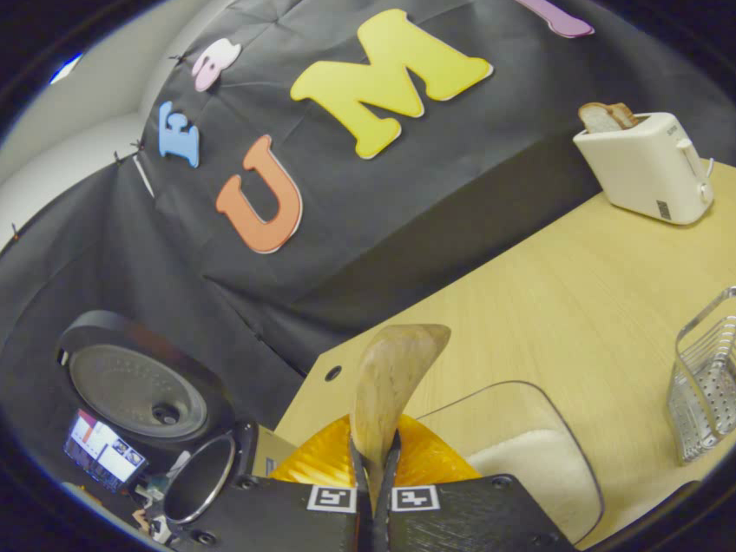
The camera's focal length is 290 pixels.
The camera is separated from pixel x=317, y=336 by 949 millimeters.
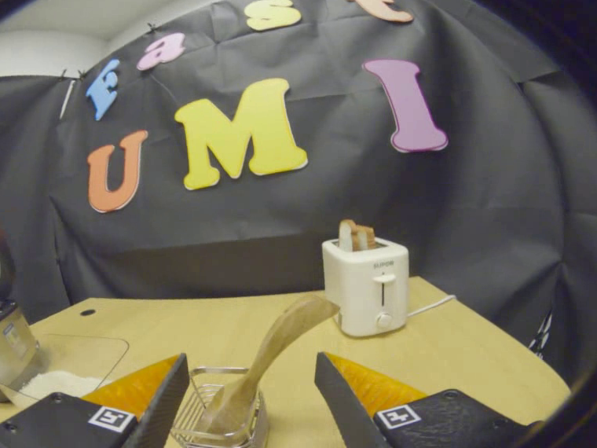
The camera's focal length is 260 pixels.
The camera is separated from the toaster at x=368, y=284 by 408 millimeters.
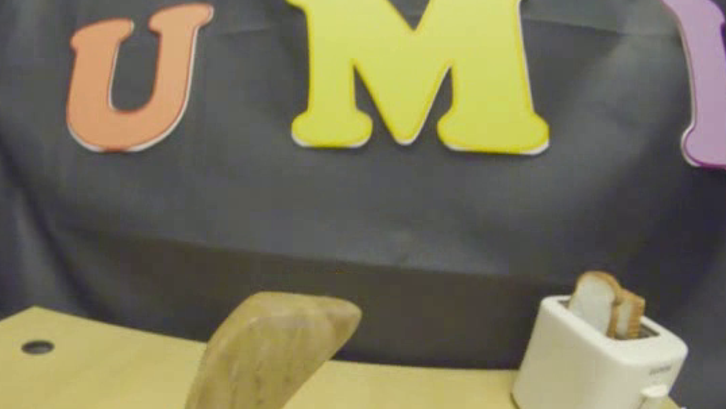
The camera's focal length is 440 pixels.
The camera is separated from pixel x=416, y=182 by 611 millimeters.
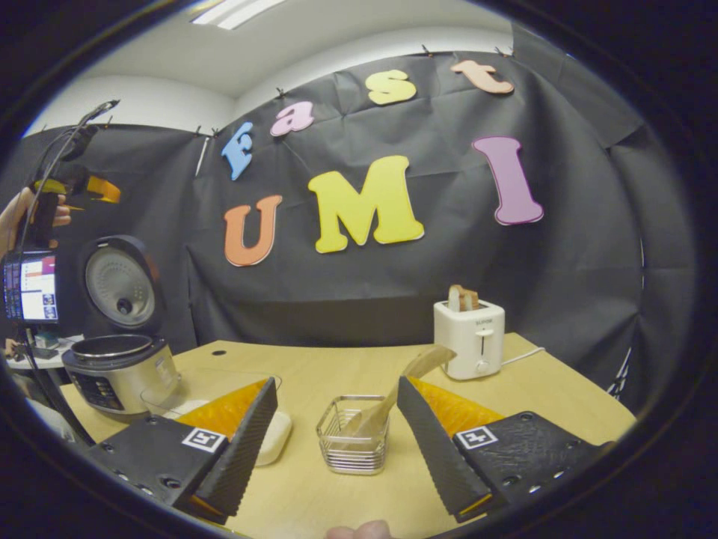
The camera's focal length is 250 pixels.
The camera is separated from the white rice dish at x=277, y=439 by 231 millimeters.
